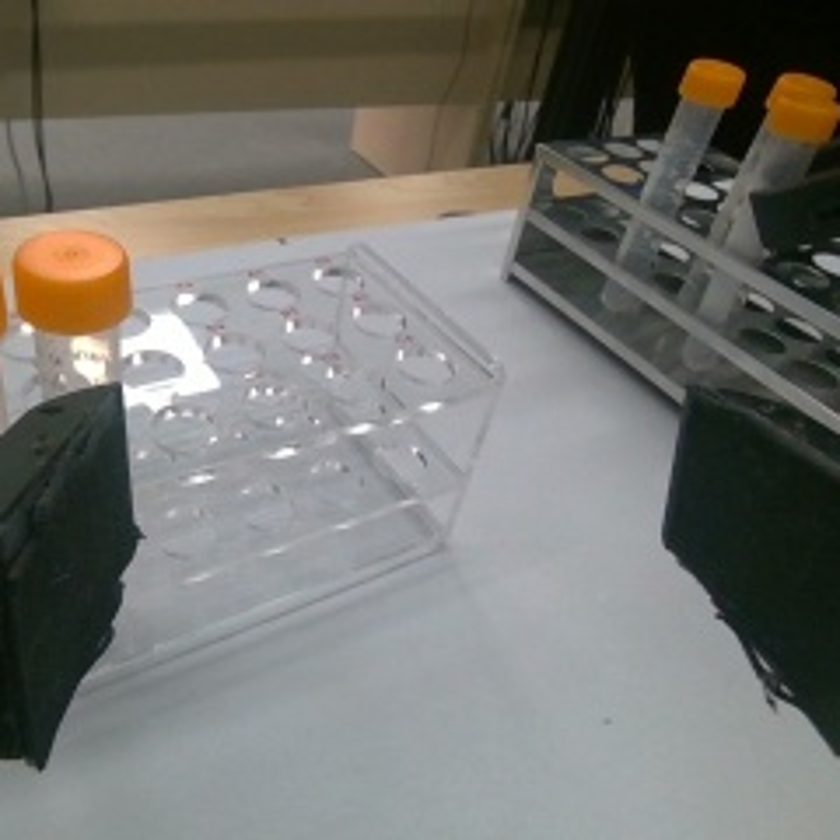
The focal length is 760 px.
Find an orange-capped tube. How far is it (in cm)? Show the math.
Position in the image: (71, 264)
Endpoints: (22, 315), (124, 315)
Size in pixels = 124 − 22 = 102 px
True size ≈ 1.8 cm
Distance = focal length × true size / size in pixels = 760 × 1.8 / 102 = 13.4 cm
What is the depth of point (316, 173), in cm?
219.2
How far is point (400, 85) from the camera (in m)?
1.64
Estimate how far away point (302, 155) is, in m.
2.29
